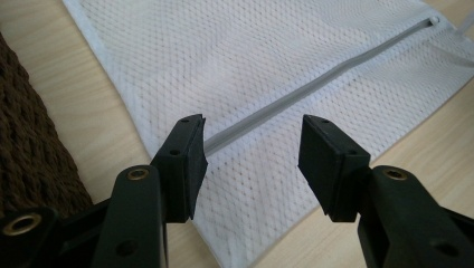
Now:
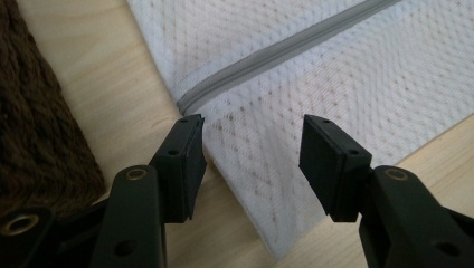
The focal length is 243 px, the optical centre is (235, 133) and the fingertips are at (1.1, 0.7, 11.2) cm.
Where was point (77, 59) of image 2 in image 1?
[87, 145]
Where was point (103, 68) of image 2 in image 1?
[106, 151]
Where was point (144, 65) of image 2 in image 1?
[136, 146]
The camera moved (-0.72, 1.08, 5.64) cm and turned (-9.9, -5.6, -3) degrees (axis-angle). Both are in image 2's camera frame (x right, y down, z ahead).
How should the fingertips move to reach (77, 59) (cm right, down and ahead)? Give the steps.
In image 1: (87, 145)
Lens distortion: small
Without the rotation = (87, 145) rotated by (9.9, 5.6, 3) degrees = (117, 96)
Disparity in x = 117 - 77 = 40 px
Pixels from centre = 117 - 235 = -118 px
Depth = (focal length * move right - pixels from centre * move ahead) / disparity = (243 * (-0.72) - (-118) * 5.64) / 40 = (-174.96 - (-665.52)) / 40 = 490.56 / 40 = 12.3 cm
Right of the camera = (x - centre x) * depth / focal length = (77 - 235) * 12.3 / 243 = -8.0 cm
Down from the camera = (y - centre y) * depth / focal length = (59 - 133) * 12.3 / 243 = -3.7 cm
Offset = (right, down, depth) - fingertips = (-8.0, -3.7, 12.3) - (1.1, 0.7, 11.2) = (-9.1, -4.4, 1.1) cm
Between the fingers? no
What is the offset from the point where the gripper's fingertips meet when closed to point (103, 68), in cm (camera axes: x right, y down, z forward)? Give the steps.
In image 1: (106, 151)
Lens distortion: small
Without the rotation = (106, 151) rotated by (9.9, 5.6, 3) degrees = (135, 103)
Disparity in y = 103 - 68 = 35 px
Pixels from centre = 103 - 133 = -30 px
Depth = (focal length * move down - pixels from centre * move ahead) / disparity = (243 * 1.08 - (-30) * 5.64) / 35 = (262.44 - (-169.2)) / 35 = 431.64 / 35 = 12.3 cm
Right of the camera = (x - centre x) * depth / focal length = (103 - 235) * 12.3 / 243 = -6.7 cm
Down from the camera = (y - centre y) * depth / focal length = (68 - 133) * 12.3 / 243 = -3.3 cm
Offset = (right, down, depth) - fingertips = (-6.7, -3.3, 12.3) - (1.1, 0.7, 11.2) = (-7.8, -4.0, 1.1) cm
Between the fingers? no
